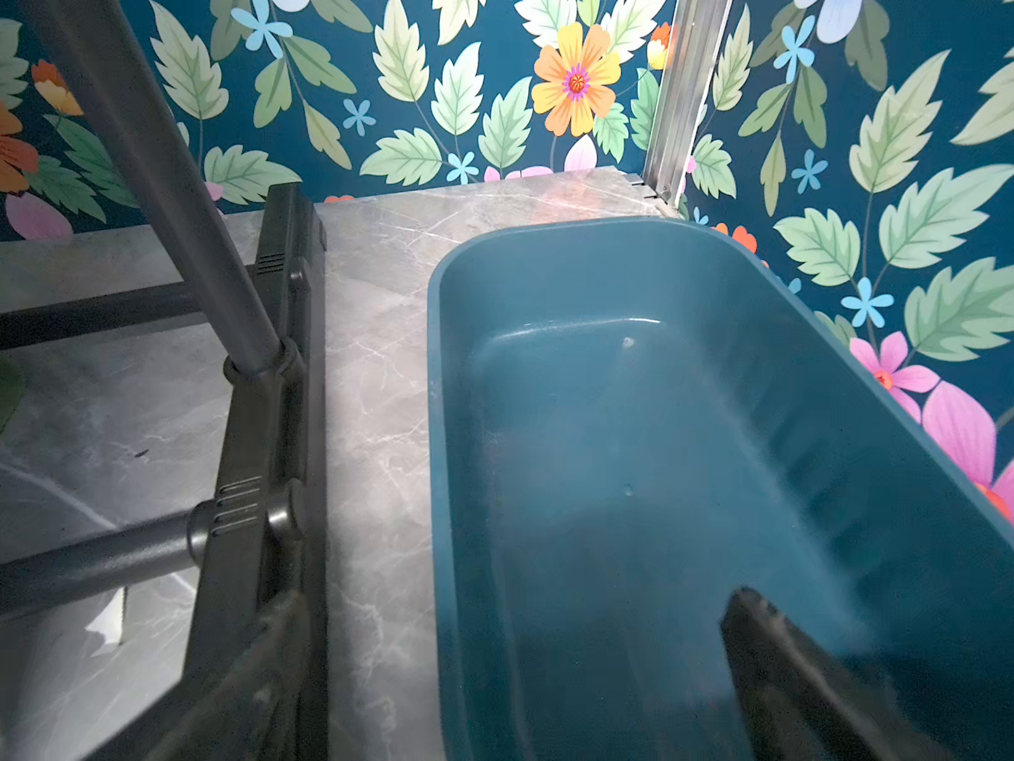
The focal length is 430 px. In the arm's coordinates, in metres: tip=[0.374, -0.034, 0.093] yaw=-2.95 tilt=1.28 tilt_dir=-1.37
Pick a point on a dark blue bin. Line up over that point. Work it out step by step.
Dark blue bin: pixel (668, 448)
Going straight down, the gripper lands at: (512, 696)
Gap right in the image ≈ 0.078 m
Gap up in the image ≈ 0.098 m
Image right, in the arm's axes = (cos(yaw), sin(yaw)) = (cos(-2.95), sin(-2.95)) = (-0.982, -0.190)
Image up, in the arm's axes = (-sin(yaw), cos(yaw)) = (0.190, -0.982)
Move = gap right × image right + gap up × image up = 0.078 × (-0.982, -0.190) + 0.098 × (0.190, -0.982) = (-0.058, -0.111) m
Goal = tip + move = (0.374, -0.034) + (-0.058, -0.111) = (0.316, -0.145) m
Length of the move = √((-0.058)² + (-0.111)²) = 0.125 m
Lined up already (within 0.02 m)? 0.125 ≥ 0.02, so no
